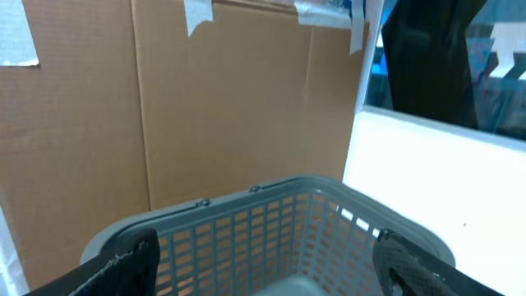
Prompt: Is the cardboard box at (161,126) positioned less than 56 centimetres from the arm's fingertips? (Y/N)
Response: Y

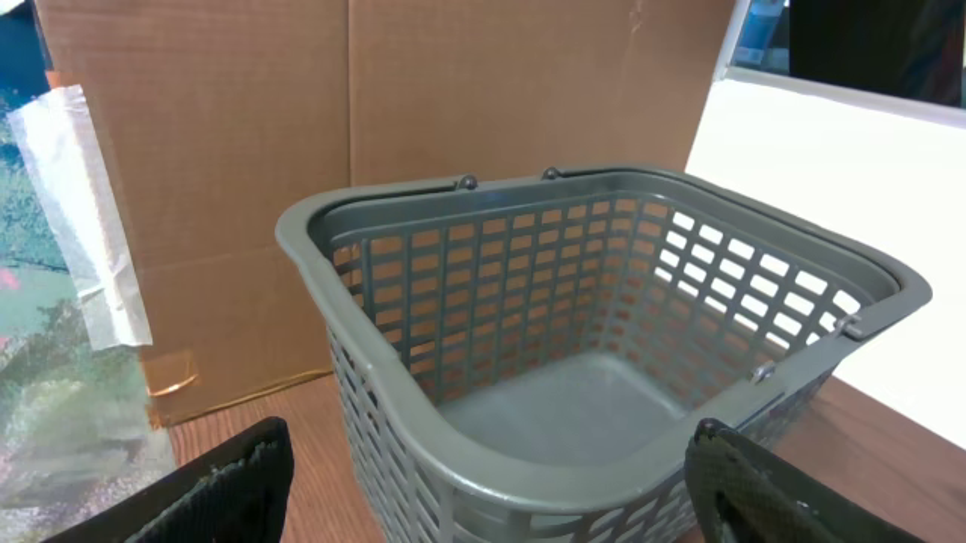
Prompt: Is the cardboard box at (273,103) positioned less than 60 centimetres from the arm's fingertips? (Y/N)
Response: Y

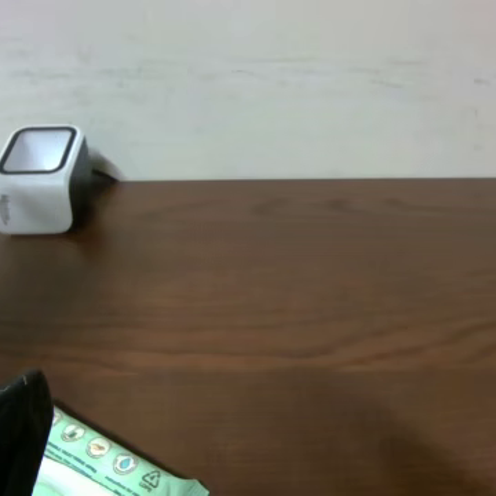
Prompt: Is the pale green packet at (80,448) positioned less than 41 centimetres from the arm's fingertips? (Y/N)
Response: Y

